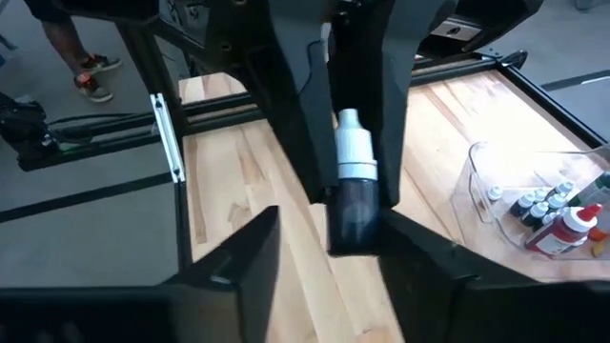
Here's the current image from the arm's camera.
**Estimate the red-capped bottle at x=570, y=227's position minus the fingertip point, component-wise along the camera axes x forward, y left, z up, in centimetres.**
(26.7, -31.7, -5.3)

